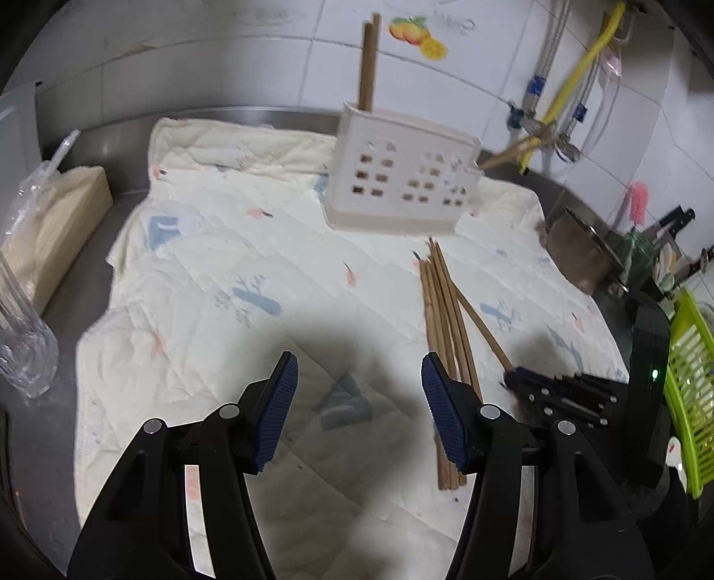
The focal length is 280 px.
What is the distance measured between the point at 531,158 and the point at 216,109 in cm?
60.1

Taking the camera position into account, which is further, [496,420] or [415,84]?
[415,84]

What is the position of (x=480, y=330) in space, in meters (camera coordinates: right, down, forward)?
(0.125, 0.044, 0.262)

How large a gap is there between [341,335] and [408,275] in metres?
0.113

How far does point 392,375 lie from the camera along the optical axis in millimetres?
208

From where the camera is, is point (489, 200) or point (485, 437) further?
point (489, 200)

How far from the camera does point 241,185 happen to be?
32.7 cm

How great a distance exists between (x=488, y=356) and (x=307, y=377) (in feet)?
0.561

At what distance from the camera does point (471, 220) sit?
17.38 inches

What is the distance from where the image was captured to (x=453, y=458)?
71 millimetres

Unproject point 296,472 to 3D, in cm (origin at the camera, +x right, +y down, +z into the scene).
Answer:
(-3.9, 11.5, 14.0)

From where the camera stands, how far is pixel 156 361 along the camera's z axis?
0.157 meters

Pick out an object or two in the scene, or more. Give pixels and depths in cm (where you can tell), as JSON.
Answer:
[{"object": "metal pot", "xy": [579, 254], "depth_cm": 36.4}, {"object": "clear glass", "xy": [22, 338]}, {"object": "green rack", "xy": [687, 383]}]

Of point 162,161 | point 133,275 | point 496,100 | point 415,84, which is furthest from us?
point 496,100

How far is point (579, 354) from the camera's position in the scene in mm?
272

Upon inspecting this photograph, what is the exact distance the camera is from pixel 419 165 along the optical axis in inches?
11.02

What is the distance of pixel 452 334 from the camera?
0.245 meters

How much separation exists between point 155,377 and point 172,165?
0.290 m
